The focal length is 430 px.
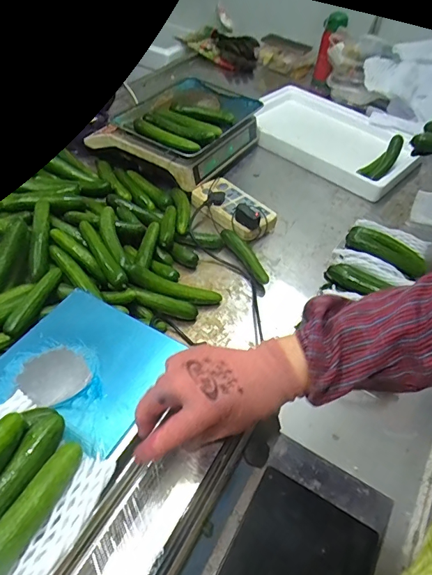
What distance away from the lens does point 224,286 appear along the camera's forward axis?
79.8 centimetres

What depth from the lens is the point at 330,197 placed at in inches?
39.10

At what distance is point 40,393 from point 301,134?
100.3cm

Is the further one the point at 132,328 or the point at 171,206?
the point at 171,206

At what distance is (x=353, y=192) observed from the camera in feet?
3.276

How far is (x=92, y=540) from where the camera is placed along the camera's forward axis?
0.358m

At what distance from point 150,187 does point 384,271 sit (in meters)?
0.505

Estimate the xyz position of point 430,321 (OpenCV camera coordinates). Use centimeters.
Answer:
(17.1, 2.8, 34.7)

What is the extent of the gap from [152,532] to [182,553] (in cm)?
3.7

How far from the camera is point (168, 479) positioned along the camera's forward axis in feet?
1.299

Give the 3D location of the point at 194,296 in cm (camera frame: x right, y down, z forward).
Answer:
(-3.7, 1.6, 73.8)

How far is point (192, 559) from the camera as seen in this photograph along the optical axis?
39.4 cm

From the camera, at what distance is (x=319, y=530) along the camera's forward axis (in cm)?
42.5

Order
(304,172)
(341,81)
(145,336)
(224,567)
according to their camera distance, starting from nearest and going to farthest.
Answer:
(224,567) < (145,336) < (304,172) < (341,81)

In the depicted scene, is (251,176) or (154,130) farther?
(251,176)

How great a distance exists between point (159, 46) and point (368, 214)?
109.0 cm

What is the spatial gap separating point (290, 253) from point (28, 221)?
49.0cm

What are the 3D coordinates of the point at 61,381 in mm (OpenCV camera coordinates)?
(-163, 99, 457)

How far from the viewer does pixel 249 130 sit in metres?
1.064

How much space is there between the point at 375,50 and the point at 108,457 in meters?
1.313

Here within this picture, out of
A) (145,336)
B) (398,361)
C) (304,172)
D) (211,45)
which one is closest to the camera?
(398,361)

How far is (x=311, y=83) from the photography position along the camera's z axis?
1485 millimetres

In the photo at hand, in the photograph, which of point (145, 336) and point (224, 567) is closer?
point (224, 567)
